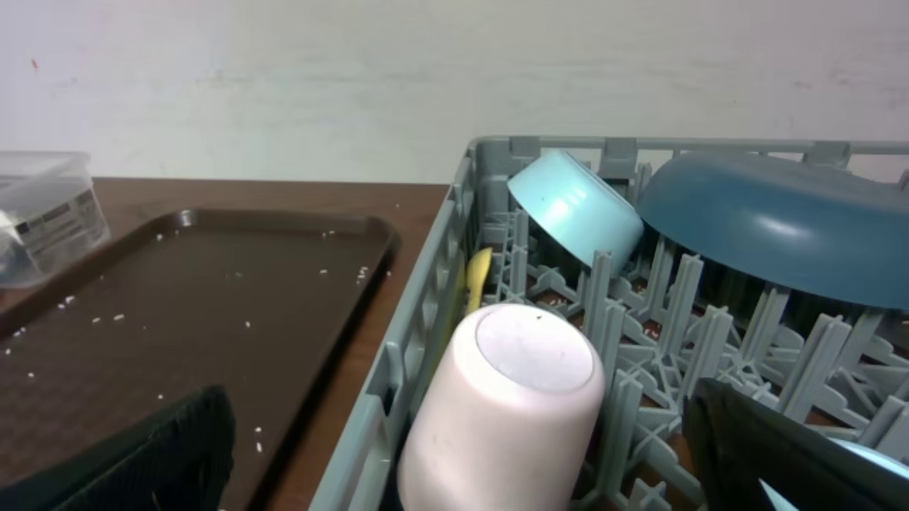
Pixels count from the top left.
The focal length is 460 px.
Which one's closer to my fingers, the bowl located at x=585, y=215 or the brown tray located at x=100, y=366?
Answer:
the bowl
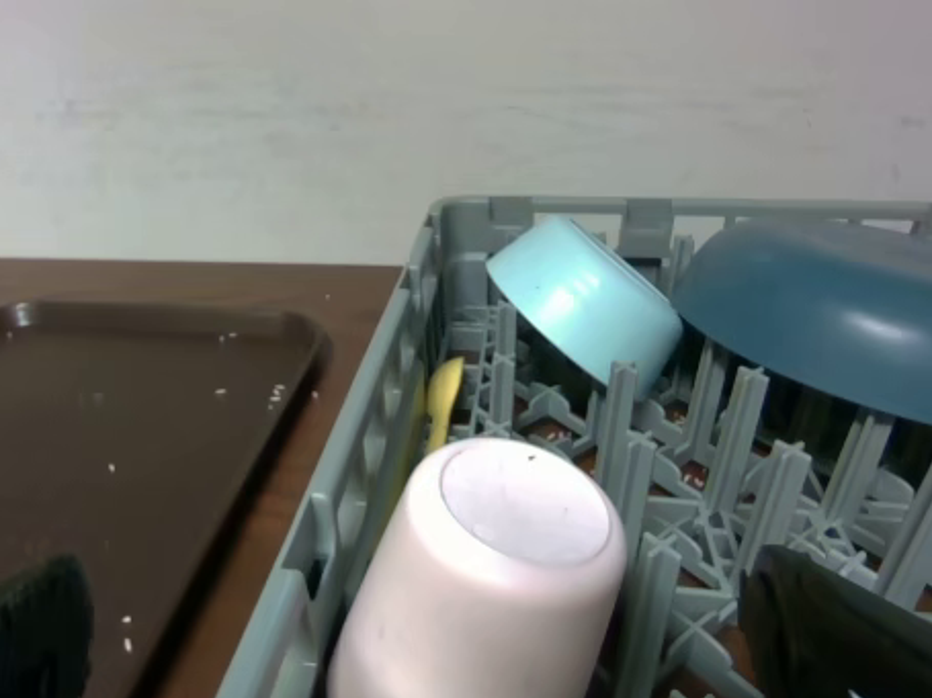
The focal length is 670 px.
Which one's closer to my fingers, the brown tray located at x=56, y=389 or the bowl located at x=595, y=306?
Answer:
the bowl
